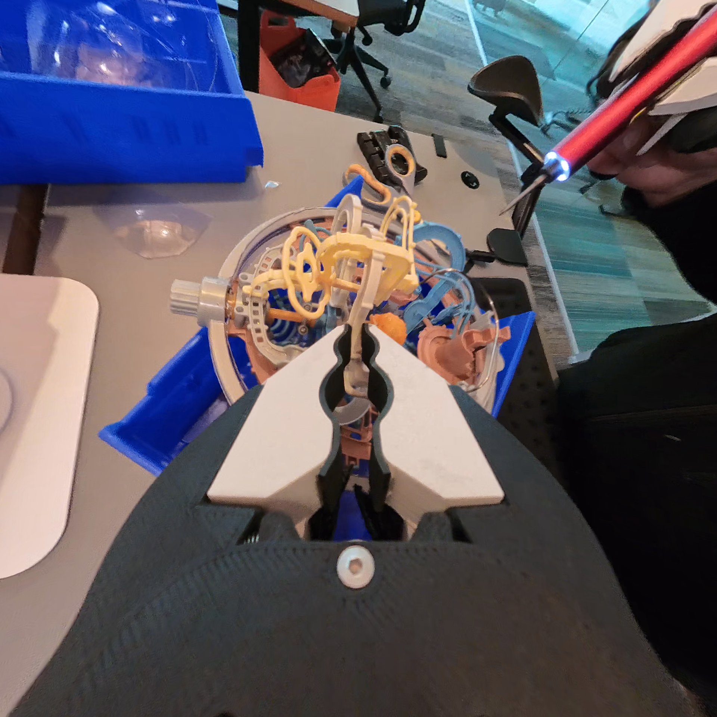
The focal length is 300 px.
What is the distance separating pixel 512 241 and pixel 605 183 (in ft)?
10.324

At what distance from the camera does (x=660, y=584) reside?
10.17 inches

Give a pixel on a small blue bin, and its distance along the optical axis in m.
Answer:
[174, 399], 0.205 m

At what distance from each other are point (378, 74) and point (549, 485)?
278.5 centimetres

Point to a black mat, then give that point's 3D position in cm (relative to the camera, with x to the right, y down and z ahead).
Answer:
[535,407], at (21.2, 5.9, 36.0)

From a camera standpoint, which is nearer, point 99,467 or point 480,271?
point 99,467

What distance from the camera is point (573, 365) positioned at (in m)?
0.420

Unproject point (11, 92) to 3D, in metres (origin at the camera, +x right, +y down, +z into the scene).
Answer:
(-0.242, -0.186, 0.210)

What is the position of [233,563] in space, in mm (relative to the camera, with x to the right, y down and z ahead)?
(-20, 34, 49)

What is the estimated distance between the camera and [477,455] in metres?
0.072

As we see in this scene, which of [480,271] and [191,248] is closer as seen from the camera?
[191,248]

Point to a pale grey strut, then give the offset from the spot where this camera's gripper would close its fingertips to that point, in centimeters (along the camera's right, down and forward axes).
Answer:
(362, 302), offset (0.2, -1.0, -1.6)

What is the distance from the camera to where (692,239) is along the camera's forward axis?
1.054 feet

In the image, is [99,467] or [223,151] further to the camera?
[223,151]

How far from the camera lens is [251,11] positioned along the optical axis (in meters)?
1.082

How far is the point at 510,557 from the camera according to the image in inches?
2.12

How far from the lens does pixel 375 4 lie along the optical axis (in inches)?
57.20

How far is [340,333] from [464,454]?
0.068 meters

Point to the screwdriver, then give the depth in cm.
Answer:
(605, 116), 16.8 cm

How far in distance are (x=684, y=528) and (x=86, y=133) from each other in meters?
0.584

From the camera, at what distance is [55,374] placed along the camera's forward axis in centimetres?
24.2
